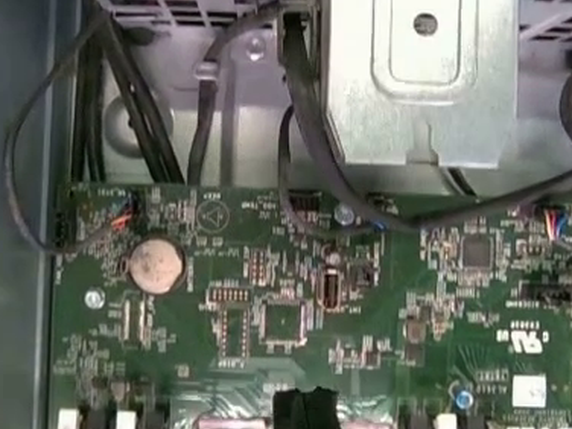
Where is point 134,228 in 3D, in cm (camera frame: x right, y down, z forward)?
(-5.9, 0.5, 23.3)

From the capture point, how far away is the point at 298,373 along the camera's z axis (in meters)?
0.24

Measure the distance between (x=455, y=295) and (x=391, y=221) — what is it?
2.20 inches

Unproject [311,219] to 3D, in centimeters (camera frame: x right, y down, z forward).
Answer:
(1.0, 0.2, 23.6)

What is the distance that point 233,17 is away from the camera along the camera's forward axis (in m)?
0.22

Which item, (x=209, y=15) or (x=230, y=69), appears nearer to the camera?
(x=209, y=15)

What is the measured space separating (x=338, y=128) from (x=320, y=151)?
0.044 feet

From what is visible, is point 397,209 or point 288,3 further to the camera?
point 397,209

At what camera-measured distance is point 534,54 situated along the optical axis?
0.817 feet

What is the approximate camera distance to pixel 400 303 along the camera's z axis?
0.786 feet

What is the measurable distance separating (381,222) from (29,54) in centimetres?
13.3

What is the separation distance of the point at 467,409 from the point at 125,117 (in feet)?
0.58

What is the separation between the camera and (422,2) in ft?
0.49

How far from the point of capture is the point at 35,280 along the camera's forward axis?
0.22 meters

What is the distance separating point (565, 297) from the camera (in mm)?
230

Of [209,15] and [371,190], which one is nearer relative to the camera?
[209,15]

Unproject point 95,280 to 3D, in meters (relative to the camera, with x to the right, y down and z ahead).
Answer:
(-0.074, 0.025, 0.234)

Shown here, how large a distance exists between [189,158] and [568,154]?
0.16 metres

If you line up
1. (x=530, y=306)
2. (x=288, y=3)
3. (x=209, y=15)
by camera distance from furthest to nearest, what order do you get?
1. (x=530, y=306)
2. (x=209, y=15)
3. (x=288, y=3)

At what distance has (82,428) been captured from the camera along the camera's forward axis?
225 millimetres

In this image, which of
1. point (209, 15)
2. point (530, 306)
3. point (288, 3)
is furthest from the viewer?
point (530, 306)

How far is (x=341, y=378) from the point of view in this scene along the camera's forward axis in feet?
0.79

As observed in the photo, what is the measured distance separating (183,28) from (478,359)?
0.576 ft
